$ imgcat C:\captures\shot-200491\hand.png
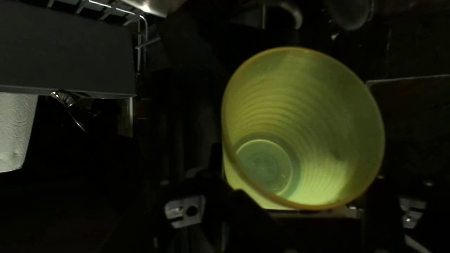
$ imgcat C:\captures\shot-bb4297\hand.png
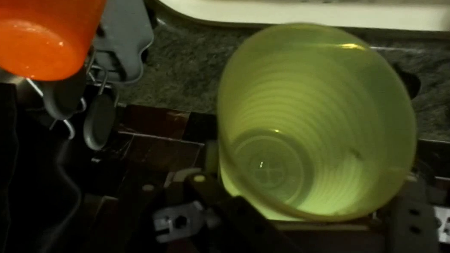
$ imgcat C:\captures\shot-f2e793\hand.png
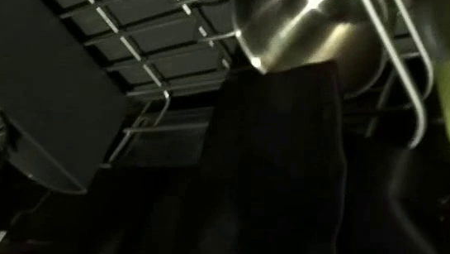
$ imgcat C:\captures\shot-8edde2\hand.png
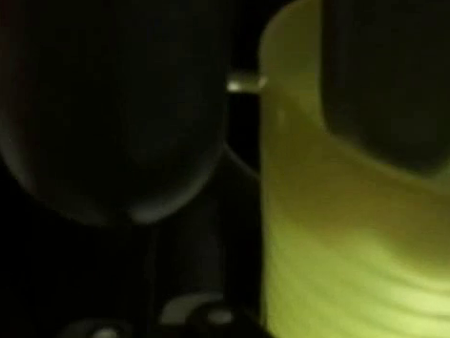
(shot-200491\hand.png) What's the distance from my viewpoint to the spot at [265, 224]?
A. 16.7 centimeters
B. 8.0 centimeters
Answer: B
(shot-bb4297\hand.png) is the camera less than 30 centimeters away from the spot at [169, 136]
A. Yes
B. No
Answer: B
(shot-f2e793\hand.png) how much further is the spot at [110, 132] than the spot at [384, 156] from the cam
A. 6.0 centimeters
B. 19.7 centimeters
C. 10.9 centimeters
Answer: B
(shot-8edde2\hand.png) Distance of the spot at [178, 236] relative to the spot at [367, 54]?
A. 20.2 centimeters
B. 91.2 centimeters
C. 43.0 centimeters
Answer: A
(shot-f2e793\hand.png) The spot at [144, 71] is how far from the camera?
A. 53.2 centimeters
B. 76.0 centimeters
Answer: A
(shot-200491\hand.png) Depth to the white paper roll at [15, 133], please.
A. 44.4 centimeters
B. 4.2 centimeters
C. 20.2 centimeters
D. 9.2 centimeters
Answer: A
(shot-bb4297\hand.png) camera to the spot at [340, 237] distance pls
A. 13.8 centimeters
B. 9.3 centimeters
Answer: B
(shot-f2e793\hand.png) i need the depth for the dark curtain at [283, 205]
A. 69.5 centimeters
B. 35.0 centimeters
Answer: B
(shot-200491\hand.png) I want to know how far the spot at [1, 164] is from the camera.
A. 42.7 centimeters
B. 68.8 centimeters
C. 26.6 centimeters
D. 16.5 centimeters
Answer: A
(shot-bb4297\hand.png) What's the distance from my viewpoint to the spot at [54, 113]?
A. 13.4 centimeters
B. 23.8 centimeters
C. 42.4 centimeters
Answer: B
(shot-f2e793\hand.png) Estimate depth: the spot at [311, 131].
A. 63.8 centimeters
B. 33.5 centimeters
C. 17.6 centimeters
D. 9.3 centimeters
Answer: B
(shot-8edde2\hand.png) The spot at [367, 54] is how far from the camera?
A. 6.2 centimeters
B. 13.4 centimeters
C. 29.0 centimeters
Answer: B
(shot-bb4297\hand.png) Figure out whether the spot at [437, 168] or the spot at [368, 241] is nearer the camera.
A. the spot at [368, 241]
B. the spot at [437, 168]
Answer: A
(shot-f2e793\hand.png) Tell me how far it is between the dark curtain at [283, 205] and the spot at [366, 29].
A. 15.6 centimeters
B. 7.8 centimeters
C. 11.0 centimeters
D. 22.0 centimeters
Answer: C
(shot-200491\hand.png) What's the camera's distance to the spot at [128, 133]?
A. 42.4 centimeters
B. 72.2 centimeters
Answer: B
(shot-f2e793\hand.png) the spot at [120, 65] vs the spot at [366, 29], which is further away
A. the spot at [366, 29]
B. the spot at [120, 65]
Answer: B
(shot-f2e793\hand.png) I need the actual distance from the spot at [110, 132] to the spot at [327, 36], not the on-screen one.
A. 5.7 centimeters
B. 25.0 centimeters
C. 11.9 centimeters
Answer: B
